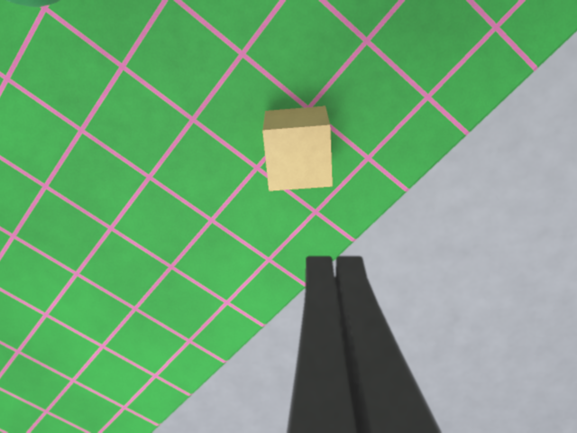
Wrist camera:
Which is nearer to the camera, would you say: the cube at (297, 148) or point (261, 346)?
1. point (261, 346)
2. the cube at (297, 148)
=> 2
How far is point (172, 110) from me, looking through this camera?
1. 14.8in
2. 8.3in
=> 2
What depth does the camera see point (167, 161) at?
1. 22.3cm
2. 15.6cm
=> 1
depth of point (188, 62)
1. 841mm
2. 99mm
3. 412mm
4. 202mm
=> 4
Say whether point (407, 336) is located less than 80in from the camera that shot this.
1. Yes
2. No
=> 1
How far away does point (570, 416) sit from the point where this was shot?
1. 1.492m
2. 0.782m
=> 1
